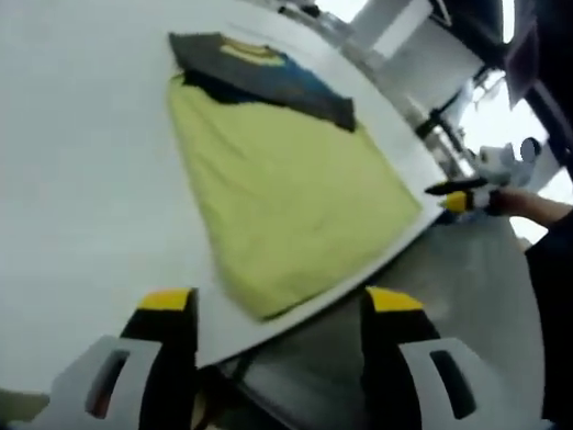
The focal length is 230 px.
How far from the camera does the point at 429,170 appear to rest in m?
0.608

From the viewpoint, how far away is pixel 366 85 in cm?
77.3

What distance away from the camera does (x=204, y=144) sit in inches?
7.20

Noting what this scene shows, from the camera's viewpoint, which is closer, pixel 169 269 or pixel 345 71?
pixel 169 269

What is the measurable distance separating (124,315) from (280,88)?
336mm

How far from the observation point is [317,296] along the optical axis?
17.5 cm

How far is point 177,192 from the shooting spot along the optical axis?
0.150m

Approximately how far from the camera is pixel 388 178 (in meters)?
0.367

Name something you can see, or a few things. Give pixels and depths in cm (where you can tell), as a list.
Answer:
- shirt [280,183]: 21.0 cm
- table [38,188]

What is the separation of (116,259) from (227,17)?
2.130 ft

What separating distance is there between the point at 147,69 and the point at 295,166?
0.206 metres

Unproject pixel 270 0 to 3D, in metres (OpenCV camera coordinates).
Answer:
(-0.142, -2.215, 1.656)

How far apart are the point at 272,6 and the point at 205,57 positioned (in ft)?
8.121

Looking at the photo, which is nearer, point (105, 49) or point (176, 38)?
point (105, 49)

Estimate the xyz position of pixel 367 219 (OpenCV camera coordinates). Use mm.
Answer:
(94, 7, 263)

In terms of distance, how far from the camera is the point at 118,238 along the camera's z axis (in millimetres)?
112

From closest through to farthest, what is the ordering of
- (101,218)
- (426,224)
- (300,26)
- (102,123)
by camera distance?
(101,218) < (102,123) < (426,224) < (300,26)

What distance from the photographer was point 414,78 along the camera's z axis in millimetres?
3709
